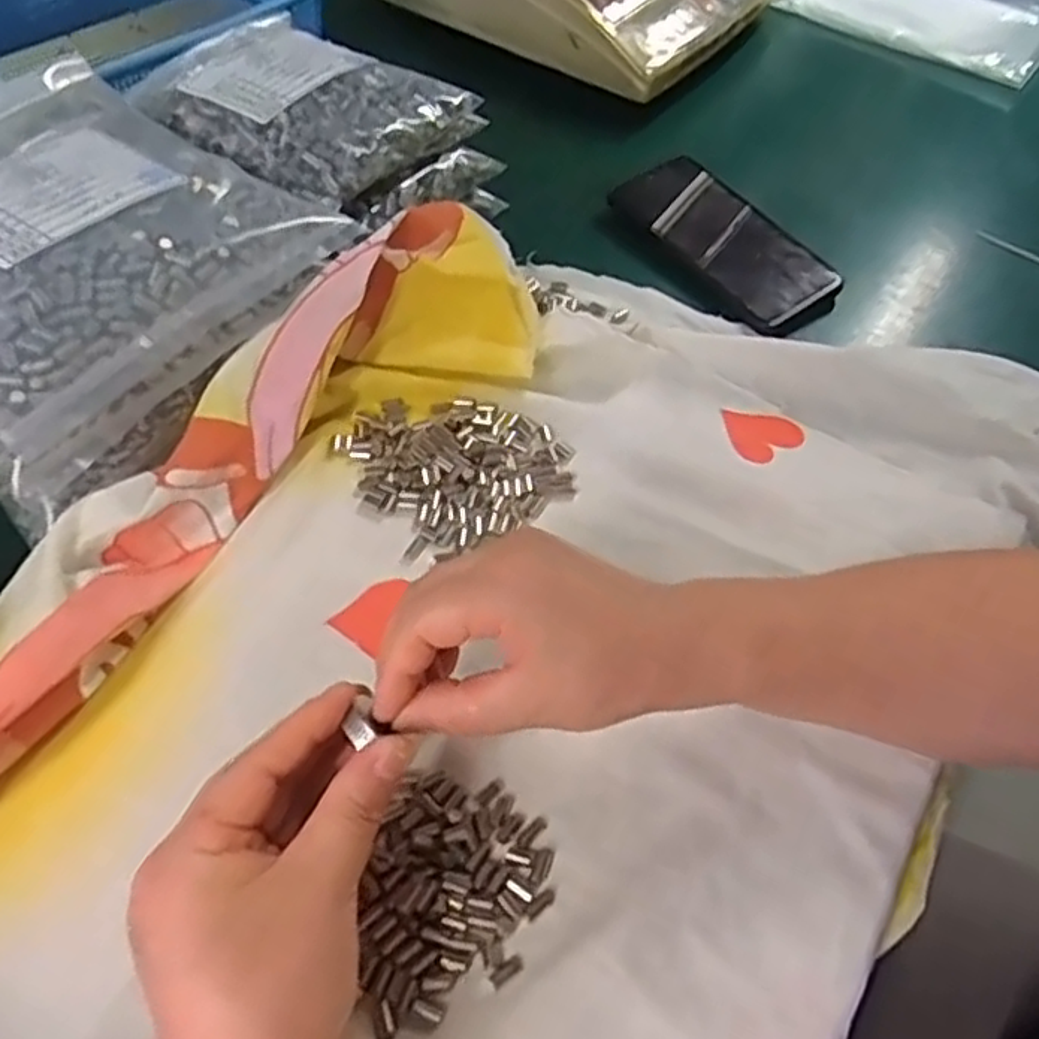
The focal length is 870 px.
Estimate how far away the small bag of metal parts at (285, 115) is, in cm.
52.6
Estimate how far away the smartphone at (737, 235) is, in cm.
58.7
